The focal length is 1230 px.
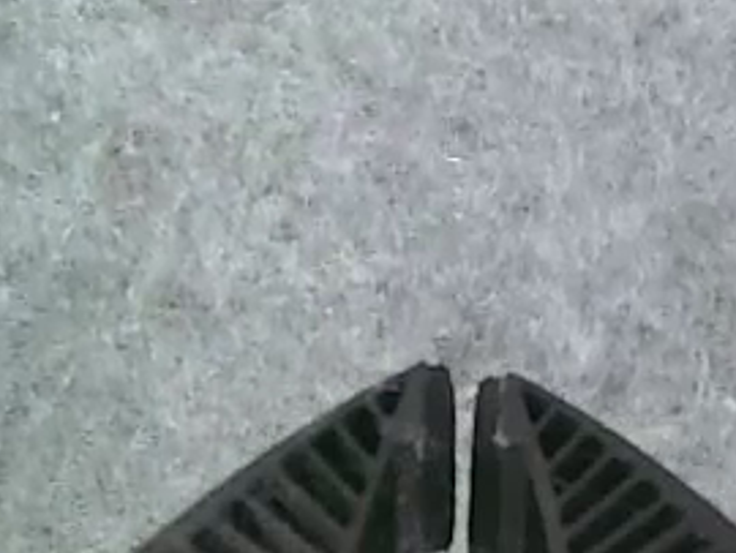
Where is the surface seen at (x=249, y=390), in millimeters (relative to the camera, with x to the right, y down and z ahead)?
(-24, 24, 263)

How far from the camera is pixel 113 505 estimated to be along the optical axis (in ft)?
0.883

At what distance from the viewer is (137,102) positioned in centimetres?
25.9

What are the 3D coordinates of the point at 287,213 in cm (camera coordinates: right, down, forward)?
(-1.6, -1.3, 25.8)

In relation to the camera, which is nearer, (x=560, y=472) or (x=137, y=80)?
(x=560, y=472)

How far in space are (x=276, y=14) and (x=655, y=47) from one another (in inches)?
3.07

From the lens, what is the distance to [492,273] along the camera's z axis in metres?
0.254

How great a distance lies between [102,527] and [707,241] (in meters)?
0.139

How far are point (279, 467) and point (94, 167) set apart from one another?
6.22 inches

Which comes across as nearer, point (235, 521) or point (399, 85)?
point (235, 521)

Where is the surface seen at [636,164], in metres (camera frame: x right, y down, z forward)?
(0.055, -0.023, 0.248)

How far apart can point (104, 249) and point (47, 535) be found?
2.39 inches

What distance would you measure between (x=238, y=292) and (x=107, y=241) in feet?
0.093

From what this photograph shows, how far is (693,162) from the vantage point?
24.6cm

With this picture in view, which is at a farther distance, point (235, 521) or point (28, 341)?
point (28, 341)

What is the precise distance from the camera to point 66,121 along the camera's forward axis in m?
0.261

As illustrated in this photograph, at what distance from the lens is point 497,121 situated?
25.1 cm

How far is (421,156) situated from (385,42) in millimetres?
25

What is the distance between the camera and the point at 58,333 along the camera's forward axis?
26.6 centimetres

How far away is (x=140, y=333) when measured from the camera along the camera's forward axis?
264 mm

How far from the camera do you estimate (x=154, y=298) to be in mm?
263
